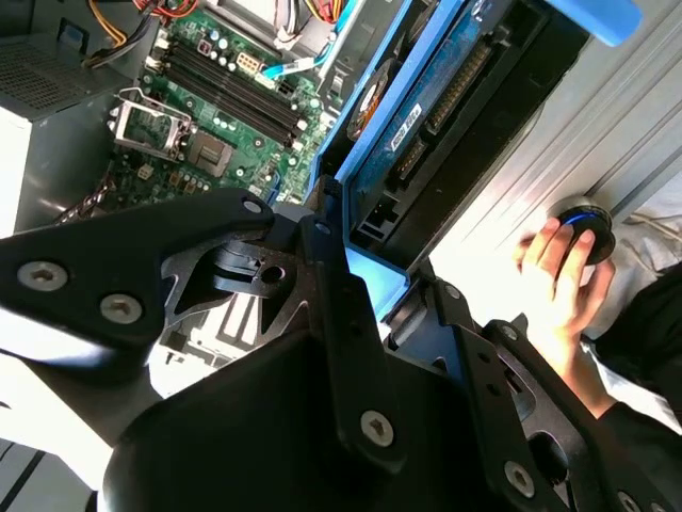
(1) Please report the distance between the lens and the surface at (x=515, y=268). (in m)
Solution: 0.494 m
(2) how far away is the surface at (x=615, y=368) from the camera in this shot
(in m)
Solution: 0.816 m
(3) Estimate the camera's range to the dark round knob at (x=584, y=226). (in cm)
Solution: 43.5 cm
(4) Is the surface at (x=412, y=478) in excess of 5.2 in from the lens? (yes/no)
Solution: no
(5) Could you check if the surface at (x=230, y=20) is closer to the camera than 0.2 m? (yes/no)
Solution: no
